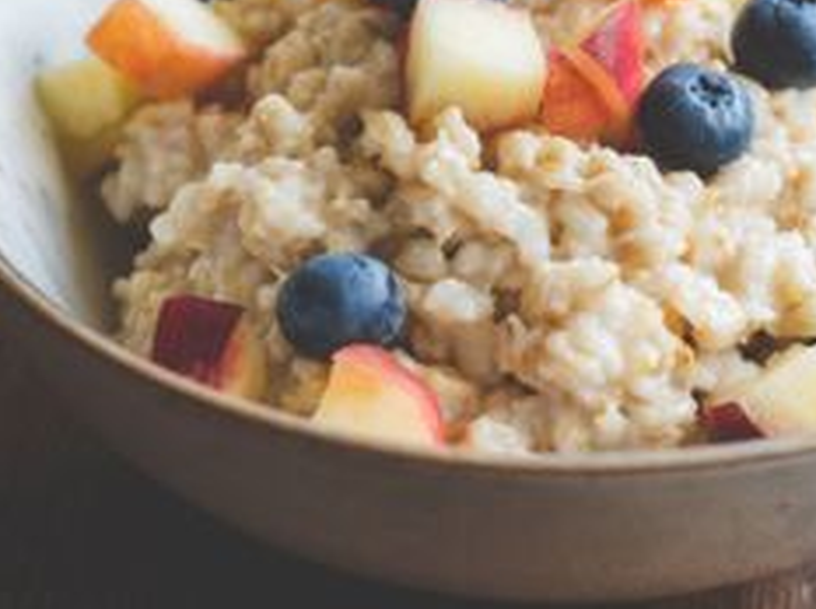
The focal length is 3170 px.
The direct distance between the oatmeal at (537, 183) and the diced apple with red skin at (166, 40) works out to 6 centimeters.
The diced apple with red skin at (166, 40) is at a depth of 41 centimeters.
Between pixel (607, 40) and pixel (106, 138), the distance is 7 centimeters.
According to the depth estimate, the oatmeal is 37 centimeters from the camera.
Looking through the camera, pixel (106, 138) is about 41 centimeters away.
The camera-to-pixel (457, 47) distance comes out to 38 centimeters.
